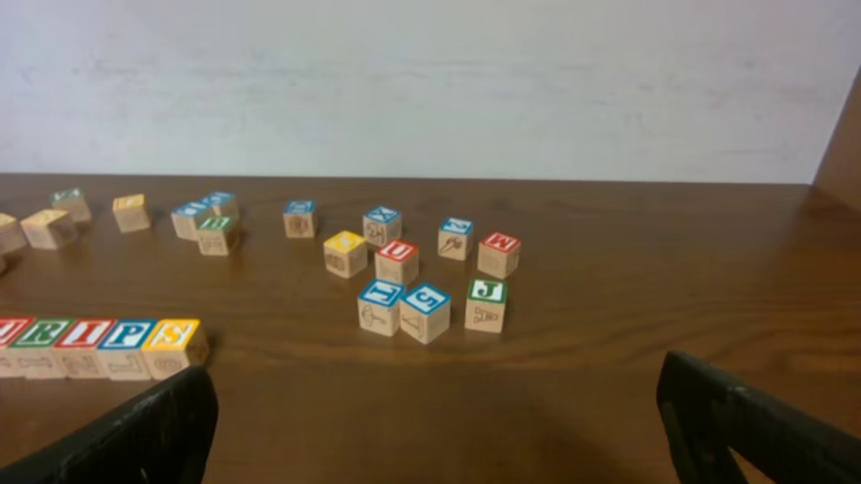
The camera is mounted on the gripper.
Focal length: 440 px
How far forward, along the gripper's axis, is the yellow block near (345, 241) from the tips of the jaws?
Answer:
The yellow block near (345, 241) is 30.6 cm ahead.
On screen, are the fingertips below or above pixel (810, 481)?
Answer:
The fingertips appear above pixel (810, 481) in the image.
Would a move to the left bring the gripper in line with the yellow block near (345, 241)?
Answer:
yes
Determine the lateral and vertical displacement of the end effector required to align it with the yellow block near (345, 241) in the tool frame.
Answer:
It's 7.9 cm left and 10.3 cm down.
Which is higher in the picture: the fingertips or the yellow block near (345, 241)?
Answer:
The yellow block near (345, 241) is higher in the picture.
